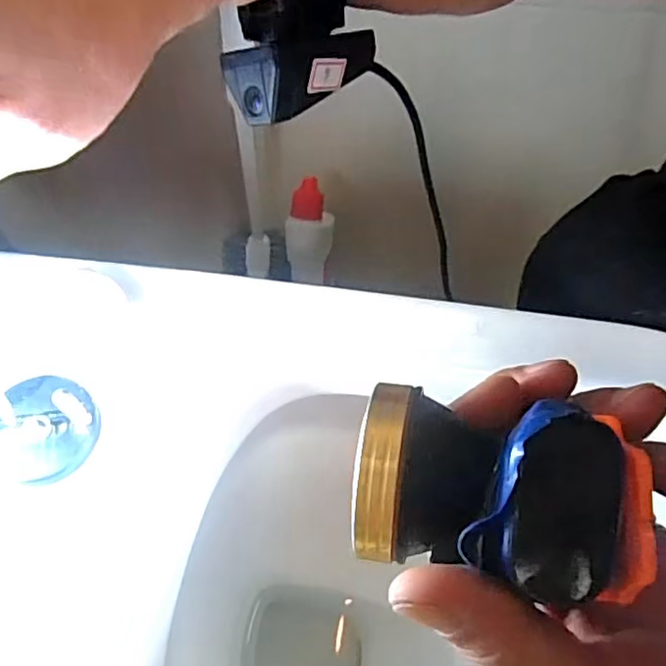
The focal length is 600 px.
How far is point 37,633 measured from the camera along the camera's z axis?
259 mm

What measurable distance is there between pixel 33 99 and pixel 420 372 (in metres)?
0.22

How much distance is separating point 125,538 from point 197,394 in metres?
0.09

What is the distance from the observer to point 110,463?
1.000ft

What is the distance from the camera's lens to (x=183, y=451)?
31.9 centimetres

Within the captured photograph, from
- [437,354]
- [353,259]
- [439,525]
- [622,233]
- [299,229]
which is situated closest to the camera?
[439,525]

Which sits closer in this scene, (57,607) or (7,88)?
(7,88)

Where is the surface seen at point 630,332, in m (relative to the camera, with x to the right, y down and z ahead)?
(0.160, 0.002, 0.334)

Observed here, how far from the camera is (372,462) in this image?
0.539 ft

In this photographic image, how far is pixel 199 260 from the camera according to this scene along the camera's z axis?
753 mm

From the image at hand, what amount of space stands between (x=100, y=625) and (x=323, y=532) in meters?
0.19

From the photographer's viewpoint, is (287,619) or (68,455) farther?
(287,619)

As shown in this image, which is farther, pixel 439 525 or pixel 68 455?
pixel 68 455

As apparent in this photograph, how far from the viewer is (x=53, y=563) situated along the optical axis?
0.908 feet

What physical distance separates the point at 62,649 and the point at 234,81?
0.27 m

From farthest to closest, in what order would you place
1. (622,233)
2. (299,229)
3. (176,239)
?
(176,239) > (299,229) > (622,233)

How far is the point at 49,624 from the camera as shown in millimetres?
263

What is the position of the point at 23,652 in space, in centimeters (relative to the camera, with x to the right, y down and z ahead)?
(-14.0, 14.5, 25.2)

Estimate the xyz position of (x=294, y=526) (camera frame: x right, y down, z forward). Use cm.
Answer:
(-2.8, 14.2, 42.1)

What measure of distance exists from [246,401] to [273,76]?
0.16m

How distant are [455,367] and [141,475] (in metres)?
0.18

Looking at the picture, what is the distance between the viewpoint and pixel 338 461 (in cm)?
42.0

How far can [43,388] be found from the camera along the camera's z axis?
306mm
